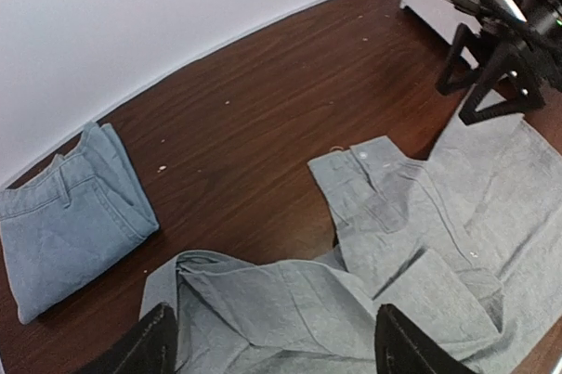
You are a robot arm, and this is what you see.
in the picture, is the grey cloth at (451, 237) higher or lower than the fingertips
higher
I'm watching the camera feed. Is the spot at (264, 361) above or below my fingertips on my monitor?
below
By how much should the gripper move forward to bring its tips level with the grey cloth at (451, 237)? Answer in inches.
about 6.9 in
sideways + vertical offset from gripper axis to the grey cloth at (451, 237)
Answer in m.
0.193 m right and 0.111 m down
